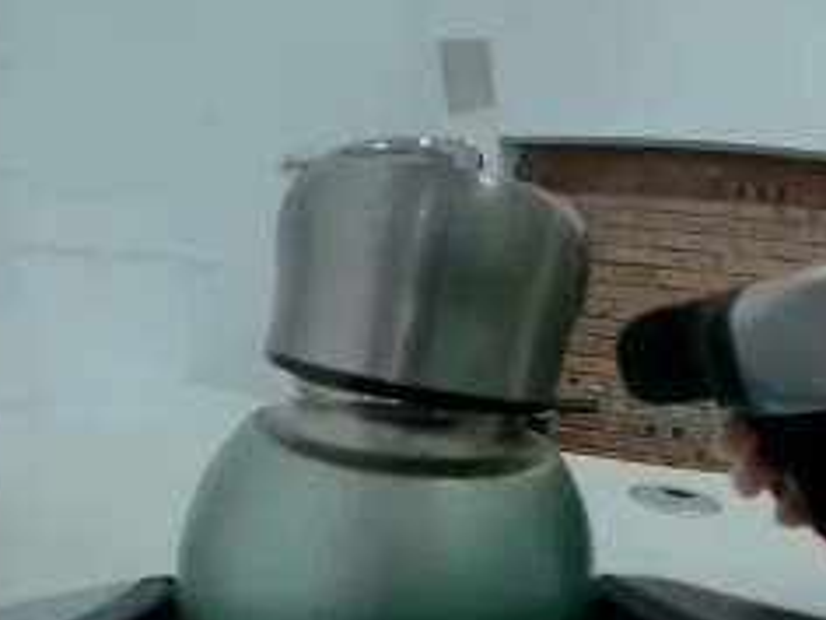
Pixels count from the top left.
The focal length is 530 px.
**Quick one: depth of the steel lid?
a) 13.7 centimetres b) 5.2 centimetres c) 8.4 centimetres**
c

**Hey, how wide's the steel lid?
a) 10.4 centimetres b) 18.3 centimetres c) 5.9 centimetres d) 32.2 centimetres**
c

